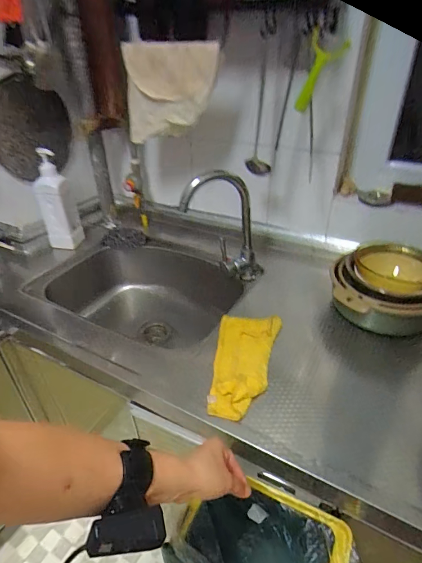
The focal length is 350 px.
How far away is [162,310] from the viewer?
3.943 feet

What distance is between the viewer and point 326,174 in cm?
86.0

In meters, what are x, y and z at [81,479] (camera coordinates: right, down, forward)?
(-0.119, 0.183, 0.324)

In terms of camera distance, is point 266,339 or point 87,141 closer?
point 266,339

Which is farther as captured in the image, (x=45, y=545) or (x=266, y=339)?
(x=45, y=545)

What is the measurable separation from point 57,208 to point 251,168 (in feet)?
1.876

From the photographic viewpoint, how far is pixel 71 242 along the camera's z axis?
1.045 m

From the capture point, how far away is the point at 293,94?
2.272ft

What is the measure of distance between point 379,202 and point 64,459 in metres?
0.843

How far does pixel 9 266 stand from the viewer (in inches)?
44.02

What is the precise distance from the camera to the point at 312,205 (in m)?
0.924

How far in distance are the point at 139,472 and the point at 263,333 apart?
0.393m

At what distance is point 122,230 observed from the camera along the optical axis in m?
1.128

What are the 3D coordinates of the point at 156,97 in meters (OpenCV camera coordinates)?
(-0.130, -0.441, 0.845)

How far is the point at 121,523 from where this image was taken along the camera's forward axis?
0.338 metres

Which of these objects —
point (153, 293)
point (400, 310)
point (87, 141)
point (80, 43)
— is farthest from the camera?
point (153, 293)

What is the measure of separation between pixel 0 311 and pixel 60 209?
1.079ft

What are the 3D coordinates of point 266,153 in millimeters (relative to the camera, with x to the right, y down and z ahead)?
(137, -313, 863)

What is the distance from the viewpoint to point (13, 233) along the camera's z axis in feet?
3.524

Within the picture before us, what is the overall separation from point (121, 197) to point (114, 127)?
0.250 m

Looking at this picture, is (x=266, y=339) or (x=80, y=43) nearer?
(x=266, y=339)

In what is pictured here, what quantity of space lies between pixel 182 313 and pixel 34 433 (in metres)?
0.892

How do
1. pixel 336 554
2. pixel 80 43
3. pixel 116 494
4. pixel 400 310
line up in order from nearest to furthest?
pixel 116 494 → pixel 336 554 → pixel 400 310 → pixel 80 43
